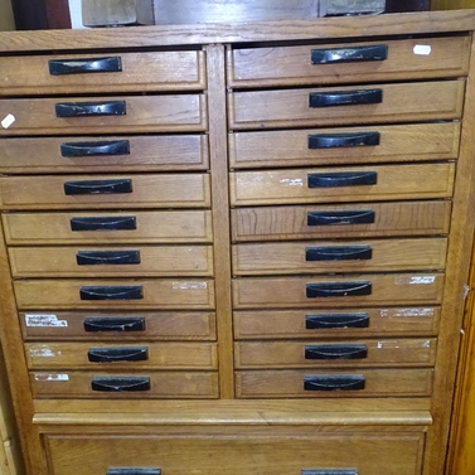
* **the cup-shaped drawer pull at x=349, y=54 tip-to-tip length:** 13cm
* **the black metal drawer handle at x=344, y=140 len:** 13cm
